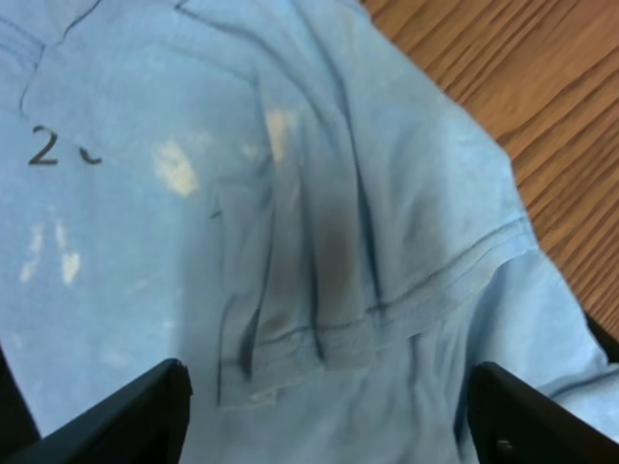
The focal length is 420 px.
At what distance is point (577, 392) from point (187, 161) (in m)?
0.186

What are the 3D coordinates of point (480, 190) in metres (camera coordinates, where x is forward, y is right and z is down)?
(0.169, 0.071, -0.017)

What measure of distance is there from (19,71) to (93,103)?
27 mm

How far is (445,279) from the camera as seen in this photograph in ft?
0.523

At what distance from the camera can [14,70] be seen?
14.9 cm

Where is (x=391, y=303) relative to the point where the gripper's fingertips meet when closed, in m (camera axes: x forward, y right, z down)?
(0.063, 0.027, -0.007)

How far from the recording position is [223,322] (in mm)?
157

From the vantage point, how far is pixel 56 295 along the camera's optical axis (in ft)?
0.493

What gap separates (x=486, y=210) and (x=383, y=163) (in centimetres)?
4.9

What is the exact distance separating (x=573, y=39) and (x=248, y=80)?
6.09 inches

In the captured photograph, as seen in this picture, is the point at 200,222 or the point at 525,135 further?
the point at 525,135

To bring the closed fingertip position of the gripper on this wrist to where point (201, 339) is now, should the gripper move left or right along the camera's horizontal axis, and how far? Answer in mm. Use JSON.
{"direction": "left", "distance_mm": 44}

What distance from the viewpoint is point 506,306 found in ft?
0.557

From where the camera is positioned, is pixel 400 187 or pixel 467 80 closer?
pixel 400 187

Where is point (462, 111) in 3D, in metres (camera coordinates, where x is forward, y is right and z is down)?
(0.177, 0.066, -0.052)

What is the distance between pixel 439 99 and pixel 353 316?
0.096 metres

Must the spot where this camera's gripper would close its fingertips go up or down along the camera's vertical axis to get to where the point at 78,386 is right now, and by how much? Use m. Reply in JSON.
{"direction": "down", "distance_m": 0.019}

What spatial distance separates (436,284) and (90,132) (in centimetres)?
13.8

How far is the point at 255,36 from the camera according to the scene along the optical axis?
0.504 feet

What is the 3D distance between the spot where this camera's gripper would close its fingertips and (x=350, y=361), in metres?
0.066

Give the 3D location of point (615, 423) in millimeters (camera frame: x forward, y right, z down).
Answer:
(173, 132, 83)

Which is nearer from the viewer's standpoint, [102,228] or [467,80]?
[102,228]

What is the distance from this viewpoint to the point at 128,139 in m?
0.153

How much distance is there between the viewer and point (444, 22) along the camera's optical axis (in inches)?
7.17

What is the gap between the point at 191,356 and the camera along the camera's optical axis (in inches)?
6.13
